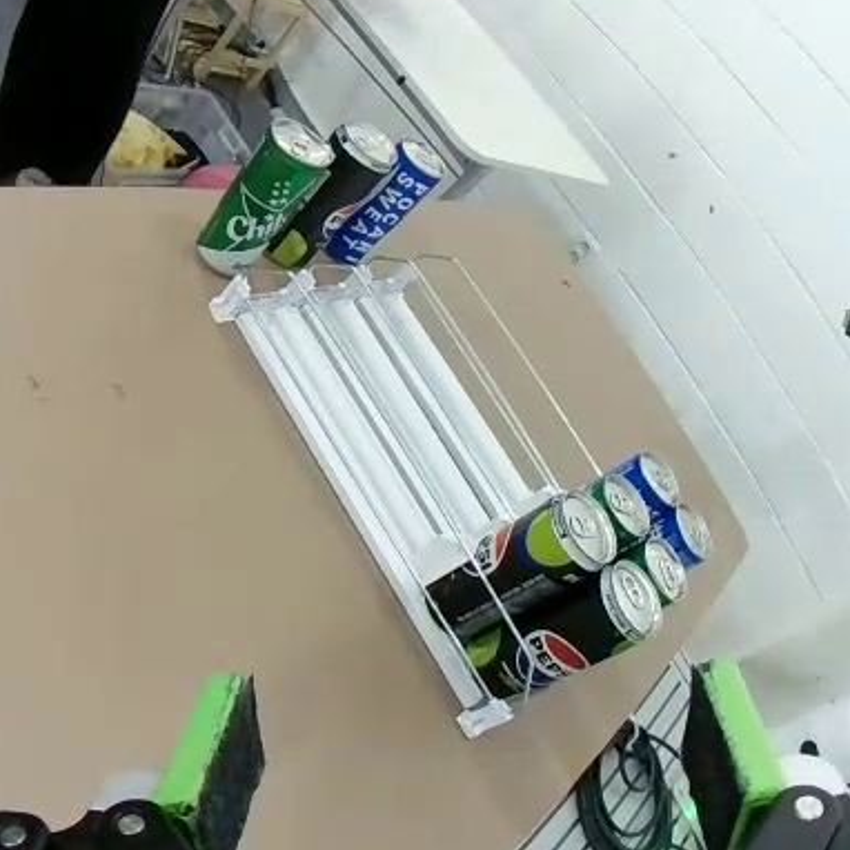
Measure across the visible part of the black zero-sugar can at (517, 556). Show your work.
Actual size ≈ 5.6 cm
Opposite edges: (501, 527), (542, 601)
Apparent size = √((542 − 501)² + (601 − 527)²) = 85 px
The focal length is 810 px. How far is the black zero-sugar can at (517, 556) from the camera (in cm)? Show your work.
Distance from the camera = focal length × actual size / apparent size = 810 × 5.6 / 85 = 53.4 cm
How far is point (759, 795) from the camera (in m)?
0.092
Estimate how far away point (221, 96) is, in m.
2.462
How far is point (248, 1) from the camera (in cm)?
244.0
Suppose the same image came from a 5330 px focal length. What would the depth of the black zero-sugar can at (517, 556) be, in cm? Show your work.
Distance from the camera = focal length × actual size / apparent size = 5330 × 5.6 / 85 = 351.2 cm
